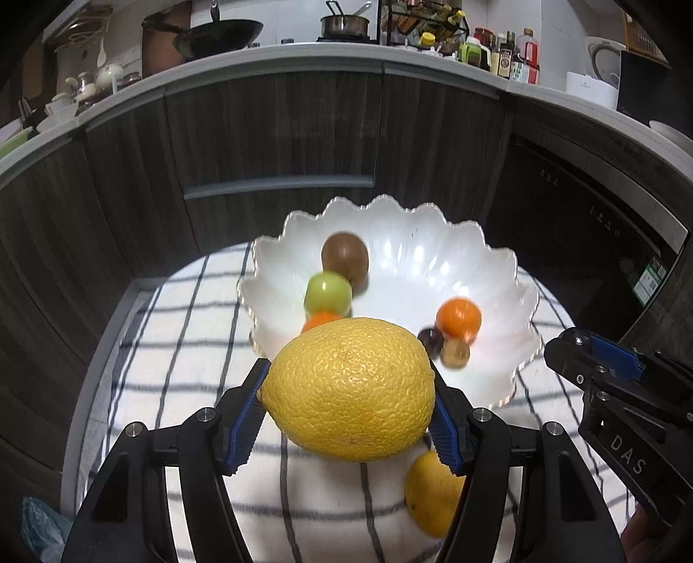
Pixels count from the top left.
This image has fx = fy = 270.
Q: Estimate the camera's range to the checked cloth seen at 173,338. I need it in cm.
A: 24.7cm
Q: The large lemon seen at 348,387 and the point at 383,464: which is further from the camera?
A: The point at 383,464
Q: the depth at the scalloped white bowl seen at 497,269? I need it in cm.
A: 26.6cm
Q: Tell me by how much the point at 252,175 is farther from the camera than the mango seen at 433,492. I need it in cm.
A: 54.1cm
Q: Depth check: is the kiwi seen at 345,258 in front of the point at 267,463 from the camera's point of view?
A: No
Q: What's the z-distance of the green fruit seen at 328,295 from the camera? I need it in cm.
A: 23.4cm
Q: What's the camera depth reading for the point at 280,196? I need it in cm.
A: 72.9cm
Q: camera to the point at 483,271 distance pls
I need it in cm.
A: 28.1cm
